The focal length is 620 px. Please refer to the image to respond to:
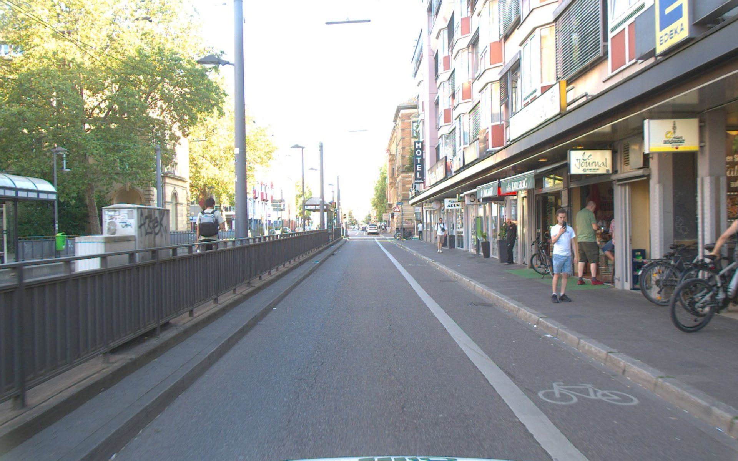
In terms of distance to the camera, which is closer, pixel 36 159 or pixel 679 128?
pixel 679 128

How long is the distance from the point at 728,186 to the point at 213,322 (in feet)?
30.3

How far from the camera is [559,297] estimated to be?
1175 cm

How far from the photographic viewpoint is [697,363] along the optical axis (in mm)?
6399

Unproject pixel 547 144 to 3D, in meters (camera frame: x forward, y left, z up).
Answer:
(14.74, -4.09, 1.86)

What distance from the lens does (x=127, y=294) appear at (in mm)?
6128

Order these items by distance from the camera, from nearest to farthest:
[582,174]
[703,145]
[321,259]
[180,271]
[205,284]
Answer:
[180,271], [205,284], [703,145], [582,174], [321,259]

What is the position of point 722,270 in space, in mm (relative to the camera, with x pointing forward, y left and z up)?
(8318, -4652, -563)

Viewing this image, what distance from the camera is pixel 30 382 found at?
423 cm

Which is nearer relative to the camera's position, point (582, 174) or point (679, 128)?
point (679, 128)

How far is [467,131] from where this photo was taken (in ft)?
99.6

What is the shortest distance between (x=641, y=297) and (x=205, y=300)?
7.42 metres

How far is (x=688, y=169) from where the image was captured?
442 inches

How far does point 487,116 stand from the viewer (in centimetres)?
2459

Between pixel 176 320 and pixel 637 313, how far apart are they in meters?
6.75

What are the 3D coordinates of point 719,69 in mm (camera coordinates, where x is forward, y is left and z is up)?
(7649, -4250, 1844)

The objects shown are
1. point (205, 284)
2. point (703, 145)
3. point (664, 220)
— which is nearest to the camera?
point (205, 284)

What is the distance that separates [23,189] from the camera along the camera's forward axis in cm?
2121

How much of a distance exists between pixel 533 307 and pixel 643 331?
103 inches

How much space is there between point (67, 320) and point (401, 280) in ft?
41.7

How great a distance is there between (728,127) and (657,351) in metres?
6.12

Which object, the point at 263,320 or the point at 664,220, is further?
the point at 664,220

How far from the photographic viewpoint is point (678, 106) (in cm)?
972
